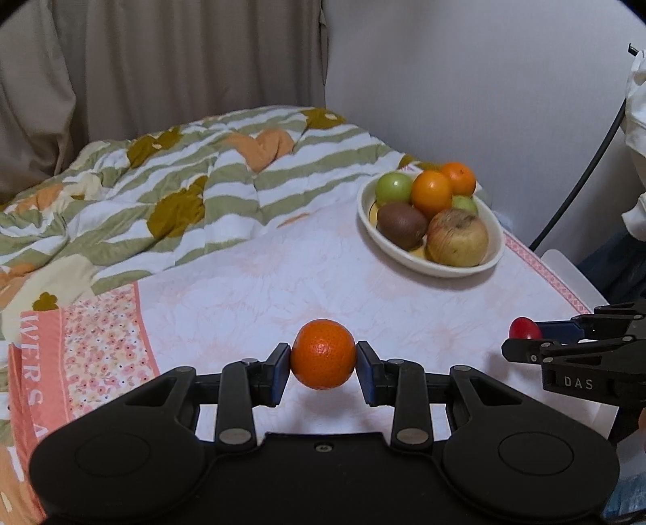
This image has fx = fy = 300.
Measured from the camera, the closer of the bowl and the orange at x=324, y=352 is the orange.
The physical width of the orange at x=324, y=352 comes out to 3cm.
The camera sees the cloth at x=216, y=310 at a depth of 28cm.
